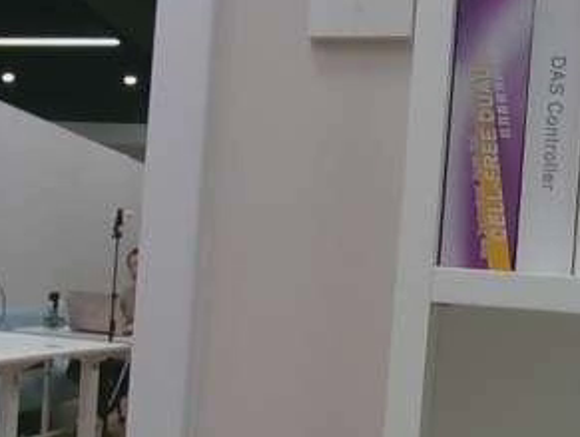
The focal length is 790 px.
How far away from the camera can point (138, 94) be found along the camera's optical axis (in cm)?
613.5

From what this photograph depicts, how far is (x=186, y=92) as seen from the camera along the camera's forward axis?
673mm

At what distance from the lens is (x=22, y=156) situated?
5098 millimetres

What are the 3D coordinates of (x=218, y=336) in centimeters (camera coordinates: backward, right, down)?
(-65.9, -6.2, 10.1)

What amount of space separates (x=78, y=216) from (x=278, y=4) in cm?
515.8

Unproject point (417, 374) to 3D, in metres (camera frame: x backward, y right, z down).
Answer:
(-0.383, 0.063, 0.077)

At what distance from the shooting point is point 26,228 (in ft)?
16.592

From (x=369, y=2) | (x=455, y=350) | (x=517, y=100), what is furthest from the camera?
(x=369, y=2)

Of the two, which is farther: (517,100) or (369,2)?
(369,2)

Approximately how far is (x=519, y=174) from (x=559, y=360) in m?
0.214

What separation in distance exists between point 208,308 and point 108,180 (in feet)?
18.073

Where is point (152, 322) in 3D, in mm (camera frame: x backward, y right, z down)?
(-662, -119, 89)

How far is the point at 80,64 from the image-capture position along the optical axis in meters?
6.290

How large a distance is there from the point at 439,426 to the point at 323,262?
16.1cm

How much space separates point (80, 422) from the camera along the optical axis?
10.596 feet

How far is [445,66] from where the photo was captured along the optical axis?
0.398 meters

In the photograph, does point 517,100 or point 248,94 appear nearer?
point 517,100

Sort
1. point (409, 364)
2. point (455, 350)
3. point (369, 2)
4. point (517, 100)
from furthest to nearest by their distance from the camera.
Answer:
point (369, 2) → point (455, 350) → point (517, 100) → point (409, 364)

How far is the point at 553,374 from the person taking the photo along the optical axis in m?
0.590

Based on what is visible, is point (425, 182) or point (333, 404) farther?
point (333, 404)

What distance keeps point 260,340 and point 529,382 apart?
0.219 metres

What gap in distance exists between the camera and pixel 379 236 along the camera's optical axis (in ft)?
2.090

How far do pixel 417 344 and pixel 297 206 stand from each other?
285 millimetres
